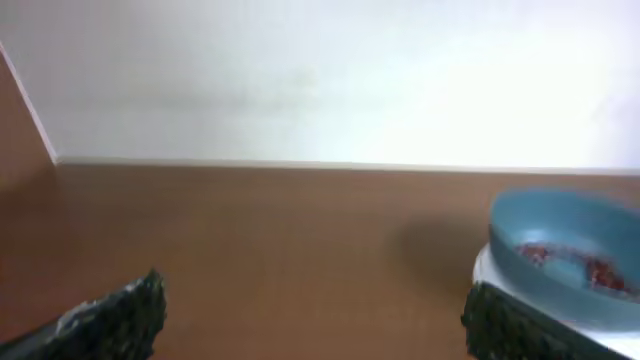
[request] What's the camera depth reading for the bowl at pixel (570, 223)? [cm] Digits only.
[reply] 37.0
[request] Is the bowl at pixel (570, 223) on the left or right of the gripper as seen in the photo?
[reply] right
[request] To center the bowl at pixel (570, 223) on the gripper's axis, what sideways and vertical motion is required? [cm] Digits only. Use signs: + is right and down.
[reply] 28.8, 13.5
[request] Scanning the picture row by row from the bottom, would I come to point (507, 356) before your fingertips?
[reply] yes
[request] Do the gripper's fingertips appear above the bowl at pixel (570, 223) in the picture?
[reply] no
